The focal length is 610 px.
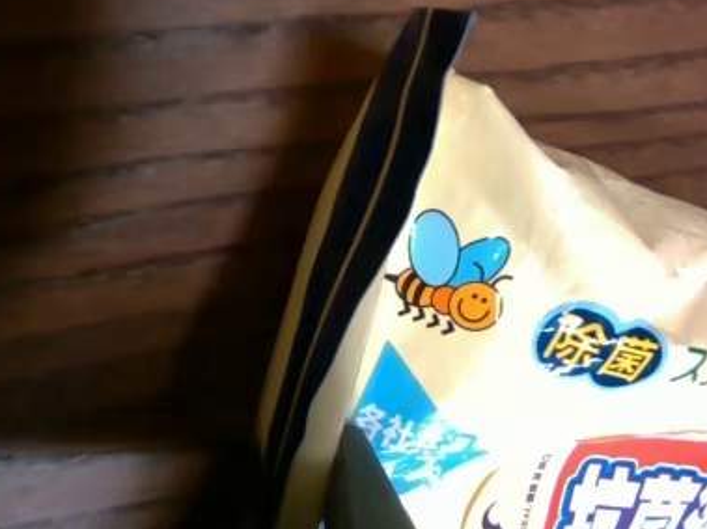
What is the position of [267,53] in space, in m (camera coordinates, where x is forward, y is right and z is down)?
(0.077, -0.011, -0.028)

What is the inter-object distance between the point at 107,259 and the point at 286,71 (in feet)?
0.113

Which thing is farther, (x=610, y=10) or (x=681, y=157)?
(x=681, y=157)

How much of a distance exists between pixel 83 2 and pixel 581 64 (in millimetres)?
79

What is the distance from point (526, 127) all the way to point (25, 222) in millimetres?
79

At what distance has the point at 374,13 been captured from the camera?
0.270ft

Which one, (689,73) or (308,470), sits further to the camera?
(689,73)

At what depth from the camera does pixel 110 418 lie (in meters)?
0.087

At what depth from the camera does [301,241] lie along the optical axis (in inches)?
3.59

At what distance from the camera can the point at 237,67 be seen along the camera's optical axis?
0.076 meters

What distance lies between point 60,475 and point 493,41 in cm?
9.3

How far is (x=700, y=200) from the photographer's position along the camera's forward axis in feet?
0.451

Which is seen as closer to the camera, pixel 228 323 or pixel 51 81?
pixel 51 81

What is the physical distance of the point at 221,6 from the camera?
0.235 ft

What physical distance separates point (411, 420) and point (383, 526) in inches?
0.89

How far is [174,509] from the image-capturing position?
0.330 feet

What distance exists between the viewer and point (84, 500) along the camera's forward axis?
9.1cm

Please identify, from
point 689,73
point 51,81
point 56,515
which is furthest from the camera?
point 689,73

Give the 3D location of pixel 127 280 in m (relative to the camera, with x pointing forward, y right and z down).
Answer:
(0.080, -0.031, 0.002)

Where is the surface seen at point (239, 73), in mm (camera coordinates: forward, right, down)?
(76, -15, -25)

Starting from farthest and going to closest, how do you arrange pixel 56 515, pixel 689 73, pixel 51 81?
pixel 689 73, pixel 56 515, pixel 51 81

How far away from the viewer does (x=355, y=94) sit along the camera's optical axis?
0.282ft

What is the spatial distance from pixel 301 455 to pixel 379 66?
5.4 centimetres
